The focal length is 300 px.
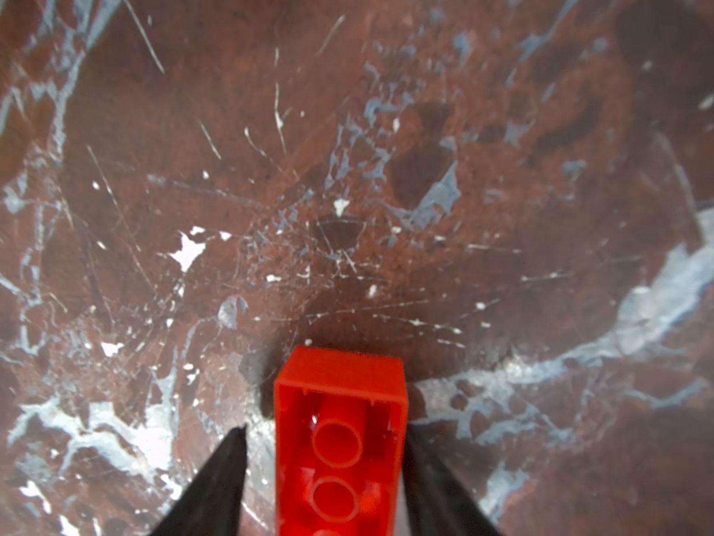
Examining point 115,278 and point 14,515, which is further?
point 14,515

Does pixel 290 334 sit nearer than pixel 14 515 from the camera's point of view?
Yes

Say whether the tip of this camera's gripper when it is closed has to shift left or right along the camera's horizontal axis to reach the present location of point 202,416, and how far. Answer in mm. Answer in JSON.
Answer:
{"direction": "left", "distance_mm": 43}

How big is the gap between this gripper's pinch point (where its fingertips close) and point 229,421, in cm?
3.4

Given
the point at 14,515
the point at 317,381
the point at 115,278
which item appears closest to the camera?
the point at 317,381

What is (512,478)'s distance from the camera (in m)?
0.099

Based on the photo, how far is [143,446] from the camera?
0.357 ft

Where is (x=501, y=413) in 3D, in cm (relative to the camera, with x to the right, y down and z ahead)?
(4.2, 4.0, 9.5)

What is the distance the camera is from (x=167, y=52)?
0.082 meters

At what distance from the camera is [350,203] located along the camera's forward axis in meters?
0.086

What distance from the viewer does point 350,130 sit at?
83 mm

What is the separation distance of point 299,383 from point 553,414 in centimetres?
7.4

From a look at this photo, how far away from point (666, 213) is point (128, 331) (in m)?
0.160

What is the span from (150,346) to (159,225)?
0.137 ft

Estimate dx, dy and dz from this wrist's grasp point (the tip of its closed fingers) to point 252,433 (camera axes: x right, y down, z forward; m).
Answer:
(-0.024, 0.004, 0.010)

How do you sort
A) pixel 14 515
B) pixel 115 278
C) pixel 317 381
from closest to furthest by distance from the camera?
pixel 317 381 → pixel 115 278 → pixel 14 515

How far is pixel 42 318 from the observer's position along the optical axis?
0.101 metres

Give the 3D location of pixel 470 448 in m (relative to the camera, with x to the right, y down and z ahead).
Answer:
(0.034, 0.052, 0.098)

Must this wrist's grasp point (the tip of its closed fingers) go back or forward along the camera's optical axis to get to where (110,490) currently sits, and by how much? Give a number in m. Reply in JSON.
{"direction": "forward", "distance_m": 0.022}

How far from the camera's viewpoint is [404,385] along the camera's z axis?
3.12 inches

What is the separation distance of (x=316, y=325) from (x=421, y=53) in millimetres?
75

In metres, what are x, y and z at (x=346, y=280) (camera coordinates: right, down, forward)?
(-0.004, 0.004, 0.091)

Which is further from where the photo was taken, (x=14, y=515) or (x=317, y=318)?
(x=14, y=515)

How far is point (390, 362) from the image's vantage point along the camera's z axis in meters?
0.091

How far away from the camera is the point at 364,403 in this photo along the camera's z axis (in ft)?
0.269

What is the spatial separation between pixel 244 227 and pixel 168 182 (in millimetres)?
28
